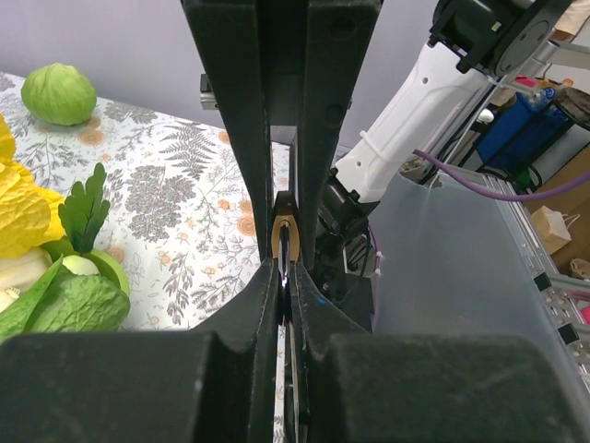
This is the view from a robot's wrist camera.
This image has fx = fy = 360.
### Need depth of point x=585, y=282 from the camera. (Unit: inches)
Roughly 28.1 in.

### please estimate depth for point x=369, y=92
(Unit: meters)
Roughly 0.708 m.

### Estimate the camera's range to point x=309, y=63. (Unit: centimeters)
Roughly 11.8 cm.

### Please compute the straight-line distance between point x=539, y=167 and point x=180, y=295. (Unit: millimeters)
Roughly 2564 mm.

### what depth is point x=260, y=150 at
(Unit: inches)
Roughly 5.7 in.

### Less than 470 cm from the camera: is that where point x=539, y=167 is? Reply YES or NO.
YES.

